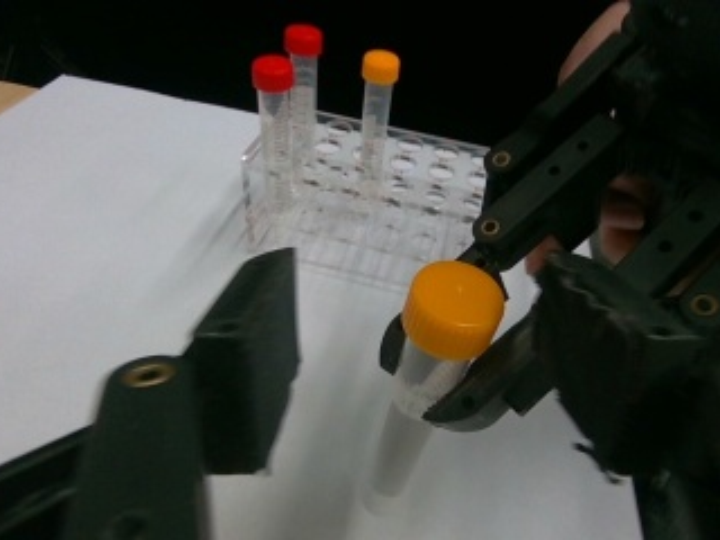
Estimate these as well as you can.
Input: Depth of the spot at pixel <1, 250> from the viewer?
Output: 31.1 cm
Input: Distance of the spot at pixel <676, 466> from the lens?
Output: 6.6 cm
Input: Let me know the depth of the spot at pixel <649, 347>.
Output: 6.4 cm
